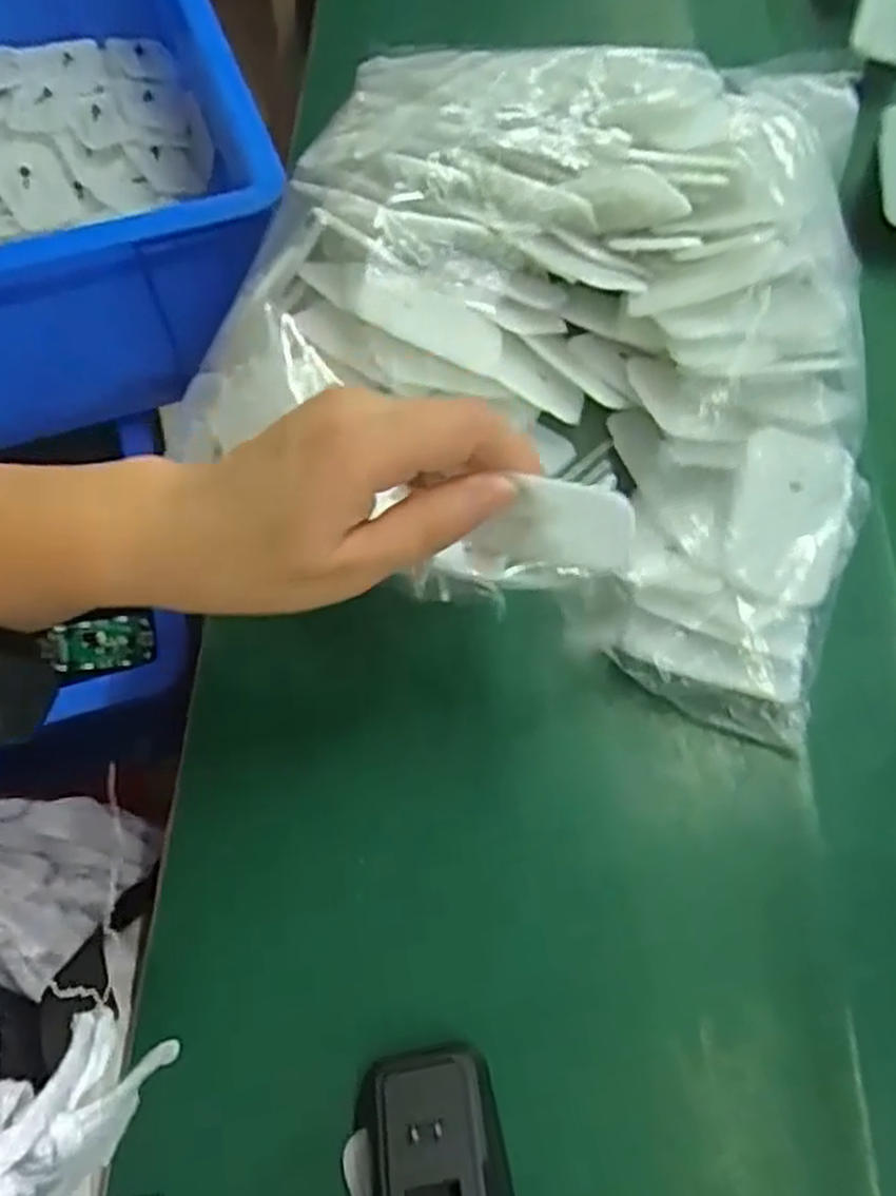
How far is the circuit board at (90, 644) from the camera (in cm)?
52.6
